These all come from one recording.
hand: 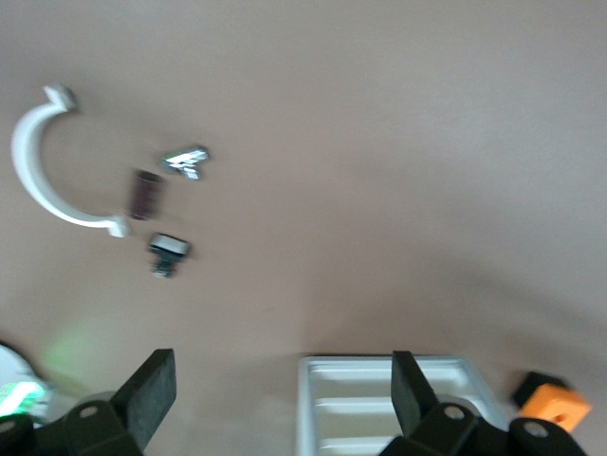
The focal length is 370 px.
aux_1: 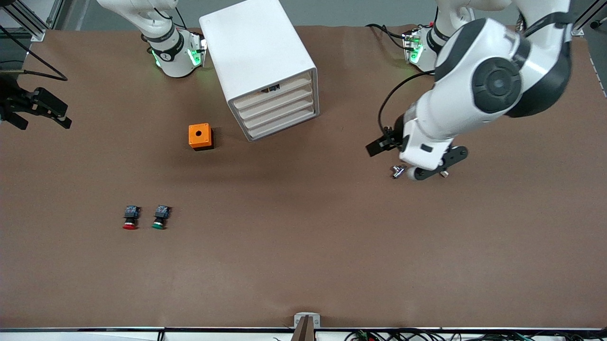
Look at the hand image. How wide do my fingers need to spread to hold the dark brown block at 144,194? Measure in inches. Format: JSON {"estimate_in": 1.7}
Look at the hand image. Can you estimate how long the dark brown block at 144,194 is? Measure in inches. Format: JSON {"estimate_in": 2.6}
